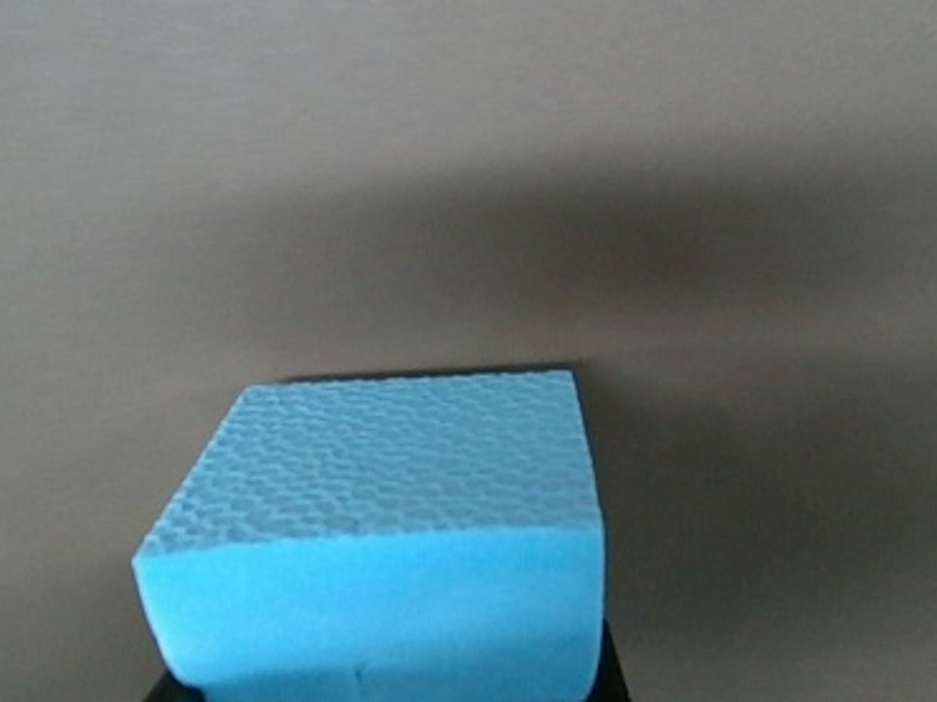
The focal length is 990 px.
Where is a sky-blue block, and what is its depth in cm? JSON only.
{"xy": [368, 574], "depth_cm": 11.8}
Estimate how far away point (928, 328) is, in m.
0.17
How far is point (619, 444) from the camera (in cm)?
18.1
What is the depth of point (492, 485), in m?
0.13
